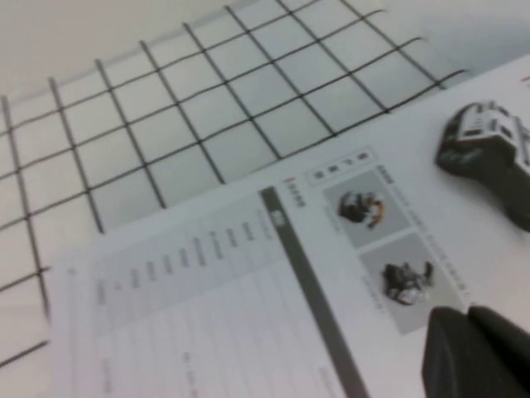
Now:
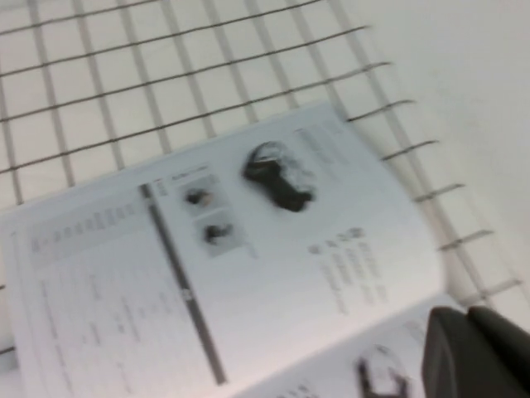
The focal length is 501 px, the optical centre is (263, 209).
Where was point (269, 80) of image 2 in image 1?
[323, 118]
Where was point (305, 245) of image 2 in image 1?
hidden
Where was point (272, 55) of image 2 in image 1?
[321, 89]
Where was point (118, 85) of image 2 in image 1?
[129, 165]
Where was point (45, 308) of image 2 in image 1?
out of view
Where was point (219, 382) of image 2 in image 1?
out of view
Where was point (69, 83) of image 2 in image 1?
[69, 174]
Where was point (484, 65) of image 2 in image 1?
out of view
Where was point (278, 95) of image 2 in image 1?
[339, 135]
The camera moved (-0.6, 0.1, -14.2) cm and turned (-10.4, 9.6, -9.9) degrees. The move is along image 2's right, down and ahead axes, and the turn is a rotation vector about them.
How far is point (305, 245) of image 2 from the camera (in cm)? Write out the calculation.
Match in image 1: hidden, so can't triangulate
Estimated depth ≈ 36.7 cm
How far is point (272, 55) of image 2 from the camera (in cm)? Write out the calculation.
Match in image 1: (321, 89)
Lens distortion: small
With the camera's turn undone = (321, 89) rotated by (10.4, -9.6, 9.9) degrees = (267, -5)
Parallax in y = -5 - 55 = -60 px
Pixels from centre = -5 - 209 = -214 px
Depth = (focal length × move down - pixels from centre × move ahead) / parallax = (501 × 0.1 - (-214) × (-14.2)) / (-60) = (50.1 - 3038.8) / (-60) = -2988.7 / (-60) = 49.8 cm
